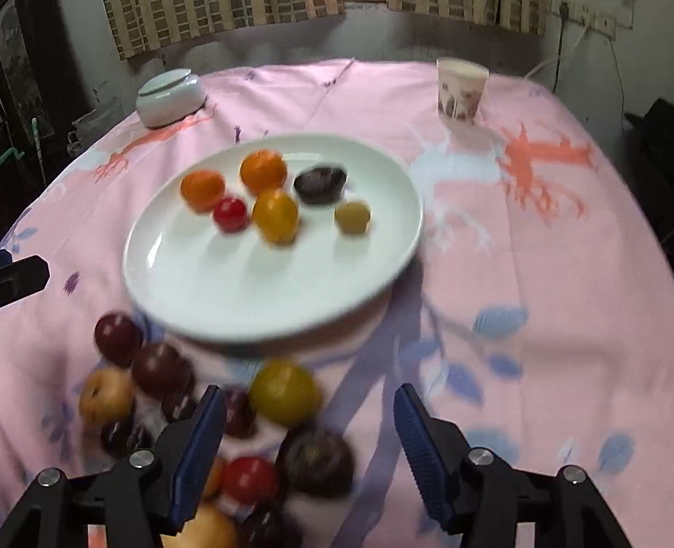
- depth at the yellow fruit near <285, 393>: 16.7 centimeters
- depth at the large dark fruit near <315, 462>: 15.2 centimeters
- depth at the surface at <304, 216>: 30.0 centimeters
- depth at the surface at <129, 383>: 19.4 centimeters
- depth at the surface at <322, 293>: 24.1 centimeters
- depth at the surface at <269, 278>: 25.6 centimeters
